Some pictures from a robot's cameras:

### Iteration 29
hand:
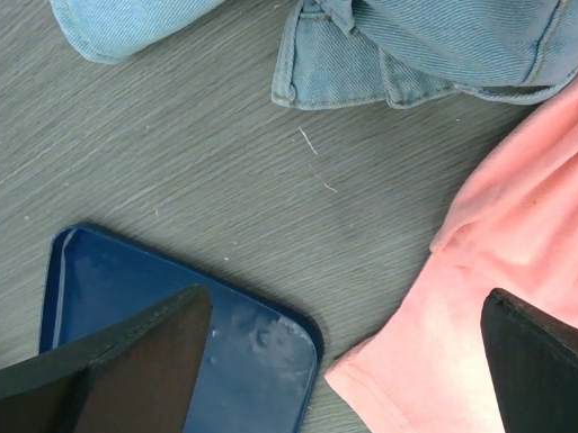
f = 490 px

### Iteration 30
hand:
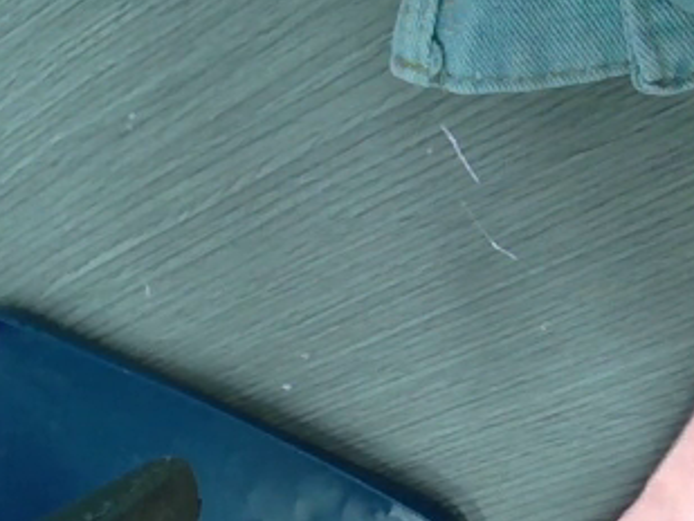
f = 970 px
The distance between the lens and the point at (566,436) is 24.9 centimeters.
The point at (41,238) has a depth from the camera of 31.1 centimeters.
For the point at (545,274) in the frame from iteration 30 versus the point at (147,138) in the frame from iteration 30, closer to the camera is the point at (545,274) in the frame from iteration 30.
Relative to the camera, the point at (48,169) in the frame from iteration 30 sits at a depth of 30.4 centimeters.
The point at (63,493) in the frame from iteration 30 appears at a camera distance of 32.6 centimeters.
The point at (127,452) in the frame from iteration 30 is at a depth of 31.1 centimeters.
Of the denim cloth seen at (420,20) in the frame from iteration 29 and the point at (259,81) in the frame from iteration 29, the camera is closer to the denim cloth seen at (420,20) in the frame from iteration 29.
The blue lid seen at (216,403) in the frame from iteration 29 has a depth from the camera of 31.2 centimeters.
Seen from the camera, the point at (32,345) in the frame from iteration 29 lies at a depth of 37.2 centimeters.
